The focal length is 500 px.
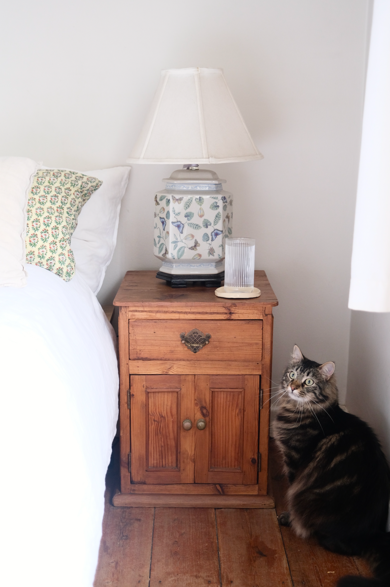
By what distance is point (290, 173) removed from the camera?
1.78 metres

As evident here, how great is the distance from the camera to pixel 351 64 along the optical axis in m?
1.69

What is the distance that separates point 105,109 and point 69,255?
2.18 feet

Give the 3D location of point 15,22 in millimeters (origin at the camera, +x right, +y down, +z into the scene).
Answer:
(-608, -920, 1682)

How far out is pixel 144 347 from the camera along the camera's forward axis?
145 cm

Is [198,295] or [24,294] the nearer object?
[24,294]

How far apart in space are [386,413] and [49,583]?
1075mm

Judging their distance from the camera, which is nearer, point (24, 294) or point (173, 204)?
point (24, 294)

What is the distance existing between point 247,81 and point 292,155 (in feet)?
0.98

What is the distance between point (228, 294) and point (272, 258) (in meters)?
0.47

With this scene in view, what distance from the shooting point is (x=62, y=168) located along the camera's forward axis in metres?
1.73

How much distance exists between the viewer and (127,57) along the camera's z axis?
66.9 inches

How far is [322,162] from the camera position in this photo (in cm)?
177

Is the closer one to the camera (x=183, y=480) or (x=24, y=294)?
(x=24, y=294)

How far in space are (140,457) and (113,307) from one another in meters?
0.58

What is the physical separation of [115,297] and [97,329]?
11 cm

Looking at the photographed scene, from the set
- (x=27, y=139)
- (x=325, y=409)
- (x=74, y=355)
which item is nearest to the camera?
(x=74, y=355)

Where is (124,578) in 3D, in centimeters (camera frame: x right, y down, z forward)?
(-18, 71, 124)

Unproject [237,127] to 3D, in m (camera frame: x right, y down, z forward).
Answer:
(0.12, -0.48, 1.44)

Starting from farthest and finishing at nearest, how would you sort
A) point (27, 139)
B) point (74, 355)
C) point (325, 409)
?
1. point (27, 139)
2. point (325, 409)
3. point (74, 355)

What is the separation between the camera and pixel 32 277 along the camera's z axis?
122 cm

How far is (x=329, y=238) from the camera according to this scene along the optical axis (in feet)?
6.01

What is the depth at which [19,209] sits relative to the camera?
127 cm
